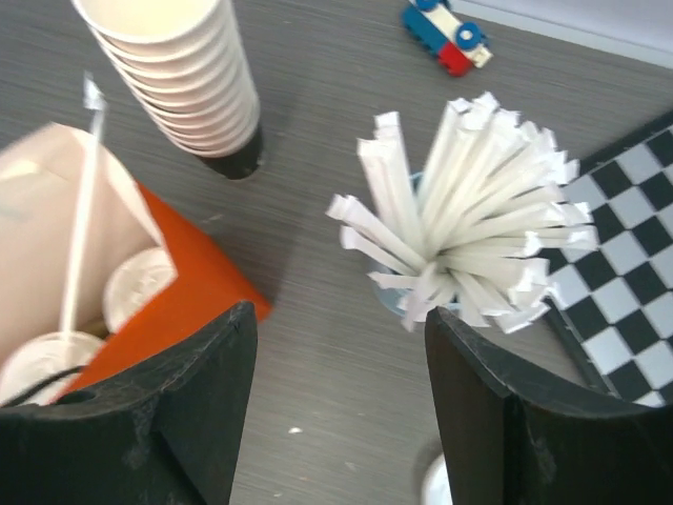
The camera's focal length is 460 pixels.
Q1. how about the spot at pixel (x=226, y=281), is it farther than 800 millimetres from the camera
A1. No.

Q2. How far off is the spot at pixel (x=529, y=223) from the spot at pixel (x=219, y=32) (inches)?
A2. 8.9

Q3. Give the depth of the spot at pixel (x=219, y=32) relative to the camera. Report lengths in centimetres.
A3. 28.4

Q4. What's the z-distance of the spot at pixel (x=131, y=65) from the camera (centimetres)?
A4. 28.6

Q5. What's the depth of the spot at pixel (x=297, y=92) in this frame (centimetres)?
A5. 53.2

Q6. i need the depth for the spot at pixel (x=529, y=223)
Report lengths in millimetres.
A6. 282

